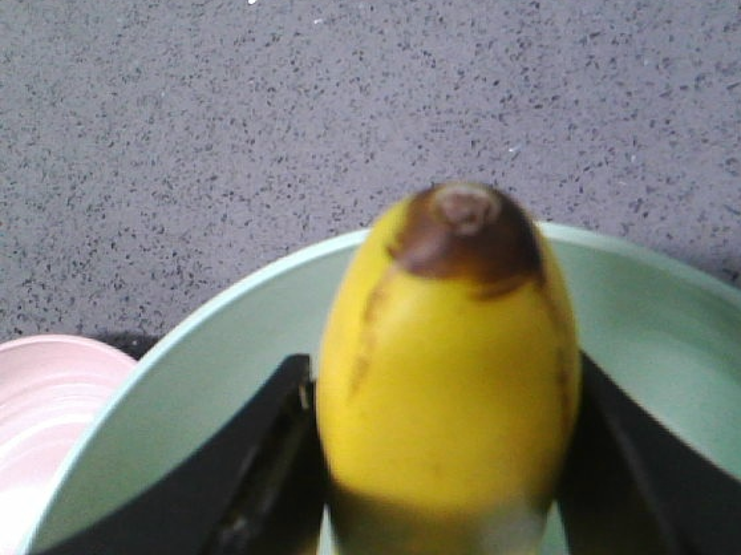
Turning the photo upside down by spinning it 180 degrees, on which side would the pink plate located at (57, 379) appear, left or right?
Answer:
Right
Which way, left or right, should the robot turn its wrist to bring the pink plate located at (57, 379) to the middle of the picture?
Answer:
Left
